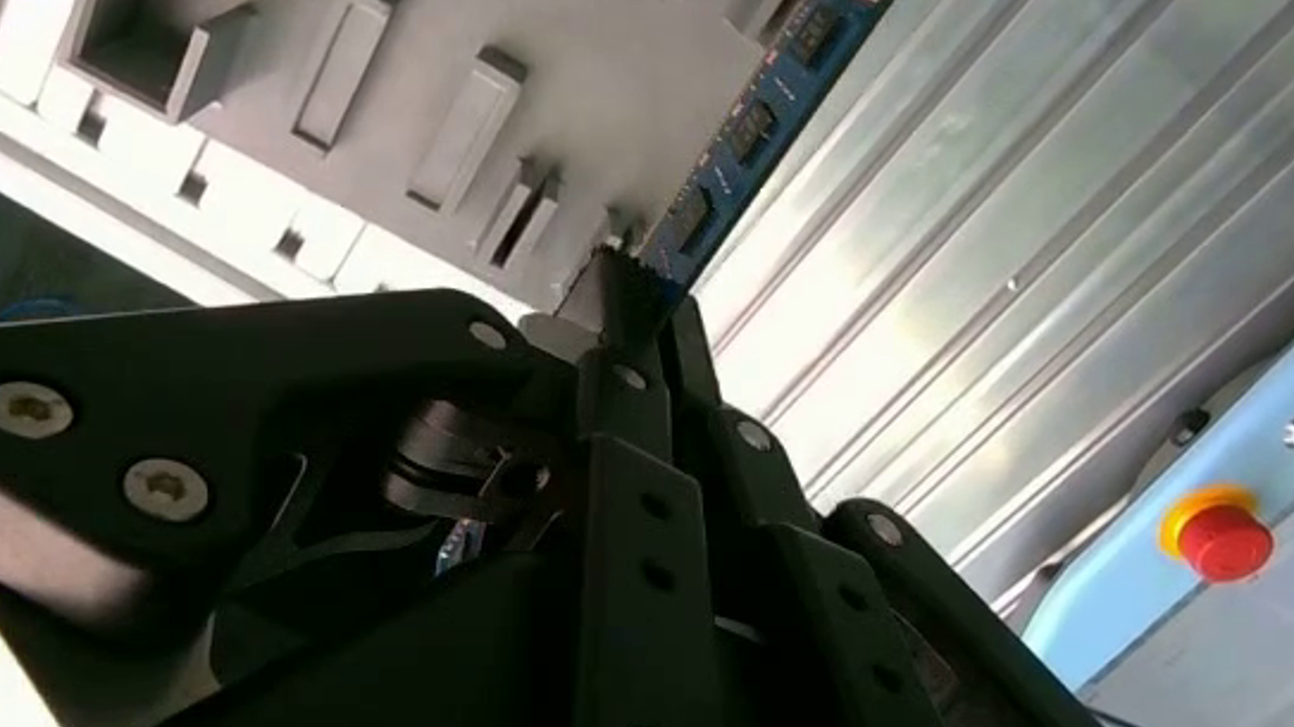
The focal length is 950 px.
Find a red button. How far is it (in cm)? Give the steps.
Pixel: (1223, 539)
Edges: (1226, 506), (1226, 580)
Size in the image = 580 - 506 = 74 px
True size: about 2.8 cm
Distance = focal length * true size / size in the image = 950 * 2.8 / 74 = 35.9 cm
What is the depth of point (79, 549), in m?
0.069
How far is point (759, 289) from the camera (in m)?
0.363
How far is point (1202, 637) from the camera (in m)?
0.405
